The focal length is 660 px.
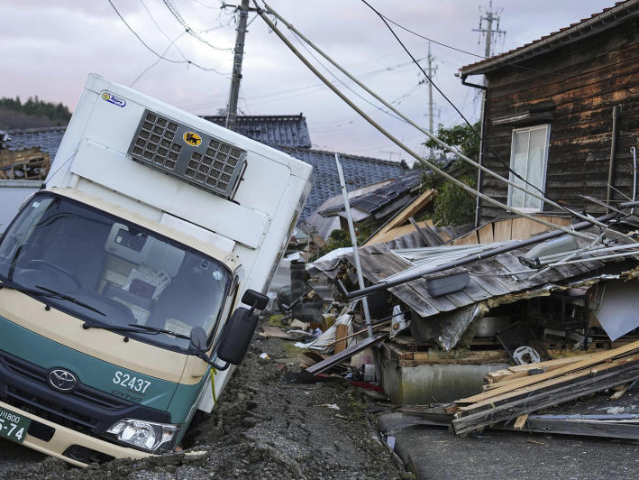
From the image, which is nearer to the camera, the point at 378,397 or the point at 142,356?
the point at 142,356

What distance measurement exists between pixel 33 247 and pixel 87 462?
1.79m

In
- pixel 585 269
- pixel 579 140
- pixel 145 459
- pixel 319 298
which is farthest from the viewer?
pixel 319 298

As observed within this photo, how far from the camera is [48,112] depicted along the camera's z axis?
194 feet

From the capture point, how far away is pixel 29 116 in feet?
188

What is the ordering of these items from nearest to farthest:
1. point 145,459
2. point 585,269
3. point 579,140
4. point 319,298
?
1. point 145,459
2. point 585,269
3. point 579,140
4. point 319,298

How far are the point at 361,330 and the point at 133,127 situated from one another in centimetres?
520

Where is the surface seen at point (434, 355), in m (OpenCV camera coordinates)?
(1.47, 1.46, 8.38)

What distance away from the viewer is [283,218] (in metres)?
6.26

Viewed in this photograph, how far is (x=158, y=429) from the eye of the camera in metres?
5.06

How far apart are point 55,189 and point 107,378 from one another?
191 centimetres

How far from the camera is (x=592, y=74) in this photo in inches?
433

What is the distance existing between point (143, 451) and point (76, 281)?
1.45 metres

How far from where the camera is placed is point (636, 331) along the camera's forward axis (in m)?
8.26

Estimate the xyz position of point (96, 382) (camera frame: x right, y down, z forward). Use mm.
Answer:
(-1630, 1041, 4905)

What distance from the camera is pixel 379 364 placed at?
9635 mm

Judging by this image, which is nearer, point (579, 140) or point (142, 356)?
point (142, 356)

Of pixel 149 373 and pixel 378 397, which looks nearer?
pixel 149 373

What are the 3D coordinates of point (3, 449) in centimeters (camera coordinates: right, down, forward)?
(-259, 172, 551)

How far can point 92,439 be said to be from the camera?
4861 millimetres

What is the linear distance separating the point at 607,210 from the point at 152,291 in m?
7.65

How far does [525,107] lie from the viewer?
1237 cm

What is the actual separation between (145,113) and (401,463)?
4.11 m
